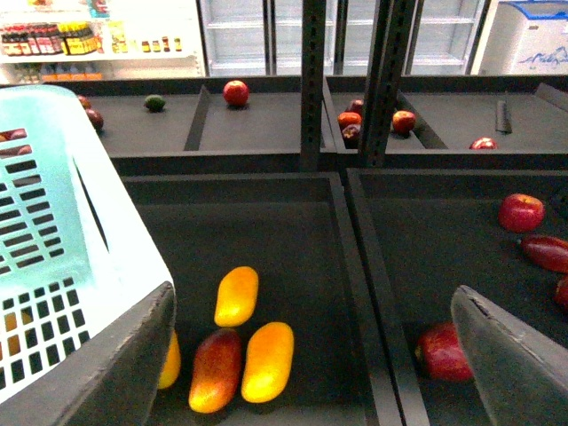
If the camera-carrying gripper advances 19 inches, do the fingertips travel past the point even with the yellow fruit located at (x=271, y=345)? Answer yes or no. Yes.
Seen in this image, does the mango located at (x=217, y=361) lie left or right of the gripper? Left.
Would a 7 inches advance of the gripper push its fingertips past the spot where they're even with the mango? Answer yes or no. No.
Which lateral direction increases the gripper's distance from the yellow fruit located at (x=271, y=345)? Right.
